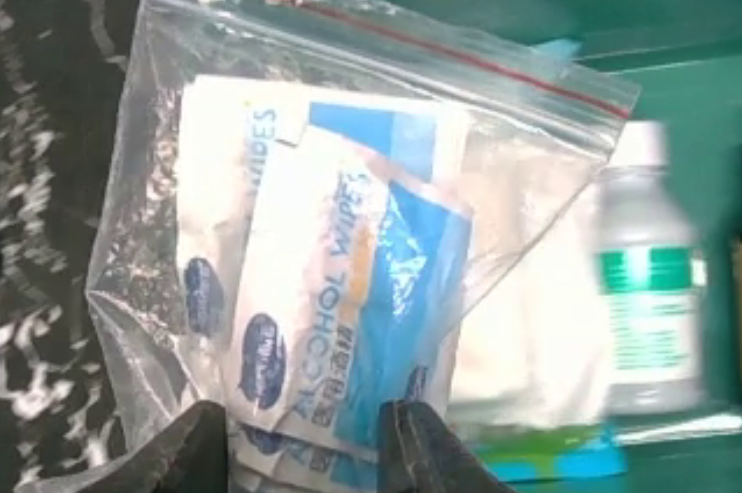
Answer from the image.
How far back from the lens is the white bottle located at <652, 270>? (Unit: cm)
30 cm.

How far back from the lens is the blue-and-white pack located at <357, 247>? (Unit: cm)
15 cm.

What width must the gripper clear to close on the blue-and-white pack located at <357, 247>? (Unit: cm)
4 cm.

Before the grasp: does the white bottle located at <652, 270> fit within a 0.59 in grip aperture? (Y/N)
N.

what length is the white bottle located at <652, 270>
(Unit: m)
0.10 m.

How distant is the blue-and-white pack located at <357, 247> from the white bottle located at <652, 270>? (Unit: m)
0.18 m.

